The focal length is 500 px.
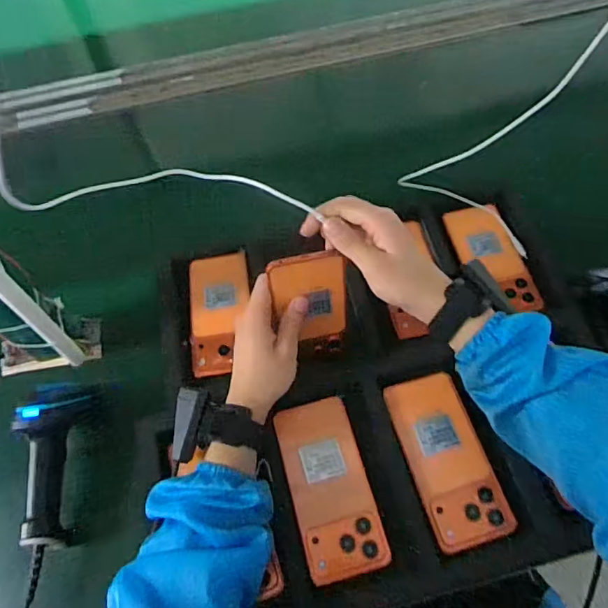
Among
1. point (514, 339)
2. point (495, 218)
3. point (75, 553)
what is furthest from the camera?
point (495, 218)

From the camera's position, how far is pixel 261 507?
0.418 meters

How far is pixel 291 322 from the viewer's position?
489mm

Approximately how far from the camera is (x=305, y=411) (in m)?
0.520

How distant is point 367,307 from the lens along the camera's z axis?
1.981 feet

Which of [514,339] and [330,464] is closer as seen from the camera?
[514,339]

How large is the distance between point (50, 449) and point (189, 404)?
17.0 cm

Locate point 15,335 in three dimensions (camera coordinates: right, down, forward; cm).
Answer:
(-32.9, 3.5, 56.7)

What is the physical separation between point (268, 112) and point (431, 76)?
0.282m

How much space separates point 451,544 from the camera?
44.8 centimetres

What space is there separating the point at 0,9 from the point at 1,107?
1.513 ft

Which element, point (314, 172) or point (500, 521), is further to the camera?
point (314, 172)

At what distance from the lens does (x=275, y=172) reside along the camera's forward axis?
0.926m

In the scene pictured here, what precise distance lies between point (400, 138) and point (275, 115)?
0.224m

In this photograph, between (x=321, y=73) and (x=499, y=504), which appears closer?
(x=499, y=504)

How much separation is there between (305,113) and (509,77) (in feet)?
1.105

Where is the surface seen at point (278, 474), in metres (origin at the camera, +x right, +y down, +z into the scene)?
(-0.025, 0.167, 0.490)

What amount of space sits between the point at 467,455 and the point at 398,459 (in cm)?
6.7

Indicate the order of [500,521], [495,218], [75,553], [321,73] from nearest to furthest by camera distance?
[500,521], [75,553], [495,218], [321,73]

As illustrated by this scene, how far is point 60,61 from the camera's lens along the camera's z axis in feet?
4.081

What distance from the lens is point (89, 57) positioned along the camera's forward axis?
126.9 centimetres

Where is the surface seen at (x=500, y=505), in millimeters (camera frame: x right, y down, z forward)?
(182, 187, 461)

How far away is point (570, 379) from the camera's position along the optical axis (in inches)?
14.83
